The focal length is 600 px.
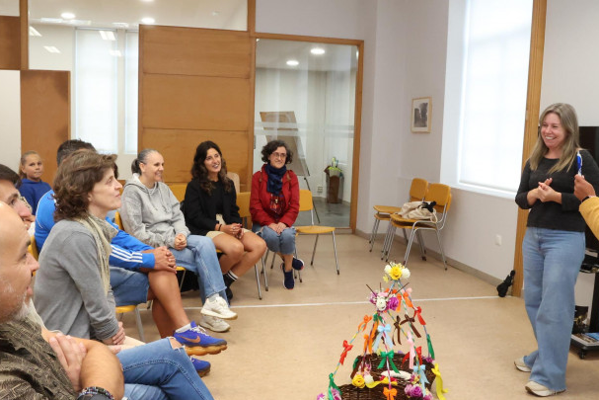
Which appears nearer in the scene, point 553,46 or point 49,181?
point 553,46

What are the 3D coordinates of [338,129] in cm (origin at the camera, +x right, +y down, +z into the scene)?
(55, -97, 834)

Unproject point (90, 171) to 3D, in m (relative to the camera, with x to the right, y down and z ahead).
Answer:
(-0.91, -0.12, 2.60)

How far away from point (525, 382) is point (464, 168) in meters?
3.74

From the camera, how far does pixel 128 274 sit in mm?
3451

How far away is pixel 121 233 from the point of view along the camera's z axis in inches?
144

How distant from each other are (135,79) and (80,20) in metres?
1.35

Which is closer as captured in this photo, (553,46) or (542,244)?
(542,244)

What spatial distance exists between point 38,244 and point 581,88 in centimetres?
386

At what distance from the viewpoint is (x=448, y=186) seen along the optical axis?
6414 millimetres

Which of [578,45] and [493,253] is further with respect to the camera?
[493,253]

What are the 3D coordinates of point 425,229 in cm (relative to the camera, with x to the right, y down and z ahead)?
(140, 33, 663)

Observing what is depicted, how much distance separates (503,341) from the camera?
13.4ft

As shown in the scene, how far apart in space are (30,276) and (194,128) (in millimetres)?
6713

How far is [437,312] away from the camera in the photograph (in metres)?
4.76

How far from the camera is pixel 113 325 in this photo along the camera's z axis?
249 centimetres

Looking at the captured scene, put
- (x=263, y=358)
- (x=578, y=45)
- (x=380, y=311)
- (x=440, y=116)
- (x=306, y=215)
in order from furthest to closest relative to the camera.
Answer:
(x=306, y=215) > (x=440, y=116) > (x=578, y=45) > (x=263, y=358) > (x=380, y=311)

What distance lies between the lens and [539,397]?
3.21 m

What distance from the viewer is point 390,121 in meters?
7.91

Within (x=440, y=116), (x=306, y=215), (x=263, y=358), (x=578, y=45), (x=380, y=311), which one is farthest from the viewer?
(x=306, y=215)

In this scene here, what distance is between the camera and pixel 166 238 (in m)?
4.29

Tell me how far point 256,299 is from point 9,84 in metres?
8.62

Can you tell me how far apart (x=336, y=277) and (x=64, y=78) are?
14.1 ft
